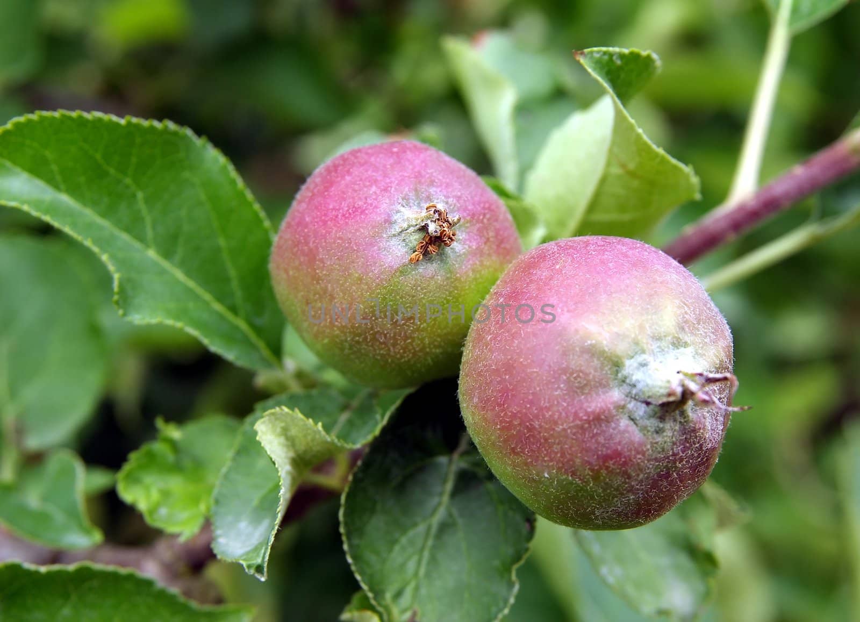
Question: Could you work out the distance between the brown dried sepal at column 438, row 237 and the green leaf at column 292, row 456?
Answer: 41 mm.

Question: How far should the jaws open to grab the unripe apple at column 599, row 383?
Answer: 39 mm.

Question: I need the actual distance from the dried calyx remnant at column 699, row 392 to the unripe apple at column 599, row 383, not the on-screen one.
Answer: 13 mm.

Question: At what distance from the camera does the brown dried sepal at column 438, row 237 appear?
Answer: 177 mm.

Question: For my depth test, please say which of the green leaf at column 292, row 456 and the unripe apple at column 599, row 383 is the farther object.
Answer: The green leaf.

